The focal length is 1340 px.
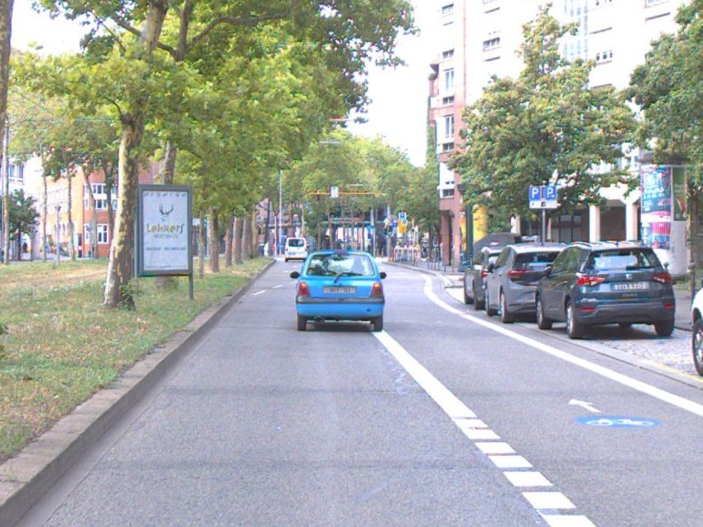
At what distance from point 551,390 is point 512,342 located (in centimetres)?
744

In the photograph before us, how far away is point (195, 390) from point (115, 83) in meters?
9.82

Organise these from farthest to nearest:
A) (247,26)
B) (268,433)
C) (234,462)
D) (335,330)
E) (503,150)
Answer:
(503,150) > (247,26) > (335,330) > (268,433) > (234,462)

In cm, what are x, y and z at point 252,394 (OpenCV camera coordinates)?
(-101, 126, 1358)

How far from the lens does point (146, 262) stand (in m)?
29.8

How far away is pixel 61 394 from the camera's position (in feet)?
37.8

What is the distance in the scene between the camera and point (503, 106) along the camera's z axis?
48.1 m

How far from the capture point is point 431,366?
55.4 ft

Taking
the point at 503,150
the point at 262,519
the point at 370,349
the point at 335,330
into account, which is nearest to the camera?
the point at 262,519

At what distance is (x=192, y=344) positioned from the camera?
1937cm

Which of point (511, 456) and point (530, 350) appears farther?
point (530, 350)

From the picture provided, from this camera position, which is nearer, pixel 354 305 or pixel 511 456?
pixel 511 456

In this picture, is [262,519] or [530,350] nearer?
[262,519]

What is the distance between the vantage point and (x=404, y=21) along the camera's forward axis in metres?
33.7

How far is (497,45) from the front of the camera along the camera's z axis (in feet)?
255

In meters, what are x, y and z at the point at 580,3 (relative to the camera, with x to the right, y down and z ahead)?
(12.05, -13.05, 70.60)

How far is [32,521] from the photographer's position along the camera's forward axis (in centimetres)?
730

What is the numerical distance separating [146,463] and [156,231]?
21090 millimetres

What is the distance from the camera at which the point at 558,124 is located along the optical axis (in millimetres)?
48701

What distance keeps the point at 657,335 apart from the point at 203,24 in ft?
62.0

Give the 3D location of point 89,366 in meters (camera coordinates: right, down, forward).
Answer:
(-2.69, 1.01, 13.71)

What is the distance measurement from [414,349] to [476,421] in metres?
8.13

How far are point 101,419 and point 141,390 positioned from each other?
8.15 ft
